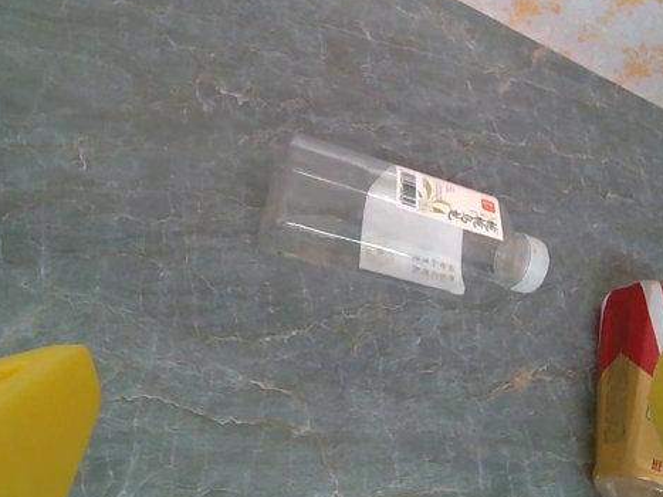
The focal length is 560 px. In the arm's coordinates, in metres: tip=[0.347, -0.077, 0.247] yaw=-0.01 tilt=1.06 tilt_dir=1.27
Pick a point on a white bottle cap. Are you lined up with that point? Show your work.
White bottle cap: at (538, 259)
Spot straight below the gripper: (169, 456)
Error right in the picture ≈ 0.214 m
Error up in the picture ≈ 0.122 m
Picture right, in the arm's axes = (cos(yaw), sin(yaw)) = (cos(-0.01), sin(-0.01)) = (1.000, -0.010)
Picture up, in the arm's axes = (-sin(yaw), cos(yaw)) = (0.010, 1.000)
Move = error right · picture right + error up · picture up = 0.214 · (1.000, -0.010) + 0.122 · (0.010, 1.000) = (0.215, 0.120) m
Target = tip + move = (0.347, -0.077) + (0.215, 0.120) = (0.562, 0.043) m
Length of the move = √(0.215² + 0.120²) = 0.246 m
Lined up (within 0.02 m)? 0.246 ≥ 0.02, so no
